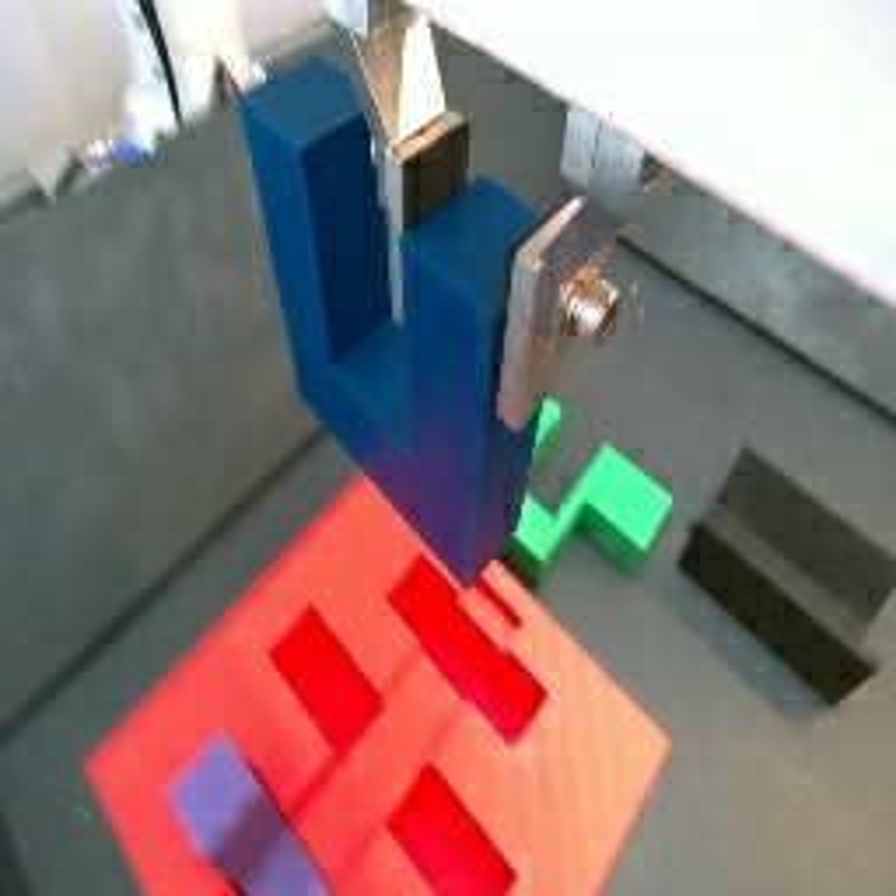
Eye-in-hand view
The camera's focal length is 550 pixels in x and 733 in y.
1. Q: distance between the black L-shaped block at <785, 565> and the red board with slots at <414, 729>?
The black L-shaped block at <785, 565> and the red board with slots at <414, 729> sit about 297 mm from each other.
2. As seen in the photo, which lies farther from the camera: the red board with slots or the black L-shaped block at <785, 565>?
In terms of distance to the camera, between the red board with slots and the black L-shaped block at <785, 565> the larger belongs to the black L-shaped block.
